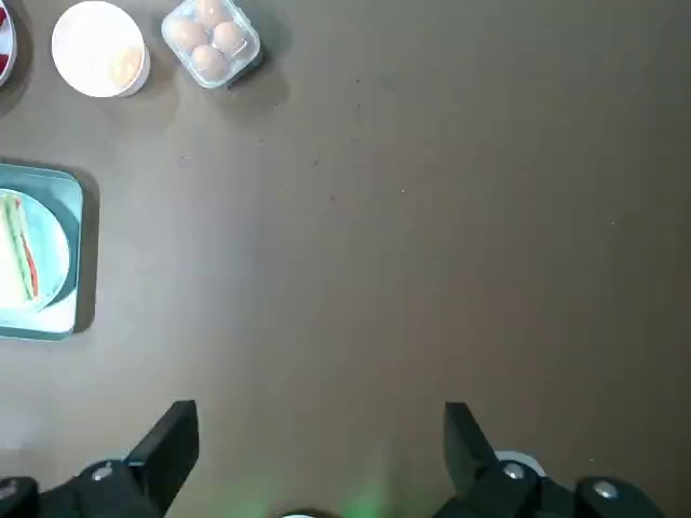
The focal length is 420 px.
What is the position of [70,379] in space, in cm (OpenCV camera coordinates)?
(-42.3, 18.2, 63.5)

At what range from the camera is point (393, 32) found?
585 mm

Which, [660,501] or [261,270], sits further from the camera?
[660,501]

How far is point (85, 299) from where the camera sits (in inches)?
24.42

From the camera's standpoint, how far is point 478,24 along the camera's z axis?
23.08 inches

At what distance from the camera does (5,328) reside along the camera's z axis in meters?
0.613

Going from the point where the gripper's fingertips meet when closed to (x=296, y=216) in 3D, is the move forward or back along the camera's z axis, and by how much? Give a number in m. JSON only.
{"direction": "forward", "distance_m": 0.458}

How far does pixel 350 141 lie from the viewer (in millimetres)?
602

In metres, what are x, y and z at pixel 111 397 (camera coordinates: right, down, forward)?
(-0.363, 0.211, 0.640)

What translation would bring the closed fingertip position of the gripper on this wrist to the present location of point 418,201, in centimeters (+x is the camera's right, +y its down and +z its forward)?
(11.3, -14.2, 45.9)

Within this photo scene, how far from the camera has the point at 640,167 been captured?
0.615 m

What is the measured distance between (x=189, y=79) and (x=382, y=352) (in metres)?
0.487

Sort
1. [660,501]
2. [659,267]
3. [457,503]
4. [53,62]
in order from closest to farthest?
[457,503], [53,62], [659,267], [660,501]

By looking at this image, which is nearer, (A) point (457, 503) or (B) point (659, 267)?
(A) point (457, 503)

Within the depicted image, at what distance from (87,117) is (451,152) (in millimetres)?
523

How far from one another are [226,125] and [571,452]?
2.418 ft

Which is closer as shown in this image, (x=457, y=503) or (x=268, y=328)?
(x=457, y=503)

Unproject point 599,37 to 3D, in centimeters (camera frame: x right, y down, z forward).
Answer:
(36.1, -32.0, 59.2)

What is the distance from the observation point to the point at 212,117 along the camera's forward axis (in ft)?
1.948

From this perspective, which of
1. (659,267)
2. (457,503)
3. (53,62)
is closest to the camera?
(457,503)

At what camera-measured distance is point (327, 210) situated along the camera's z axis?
61.4 cm

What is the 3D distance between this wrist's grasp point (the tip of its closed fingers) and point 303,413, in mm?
532

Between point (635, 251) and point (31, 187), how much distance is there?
894 millimetres

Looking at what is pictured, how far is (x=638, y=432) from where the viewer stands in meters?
0.665

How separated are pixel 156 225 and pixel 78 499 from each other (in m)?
0.577

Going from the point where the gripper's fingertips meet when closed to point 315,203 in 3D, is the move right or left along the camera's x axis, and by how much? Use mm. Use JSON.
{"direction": "left", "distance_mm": 37}

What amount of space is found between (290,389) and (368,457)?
0.548 feet
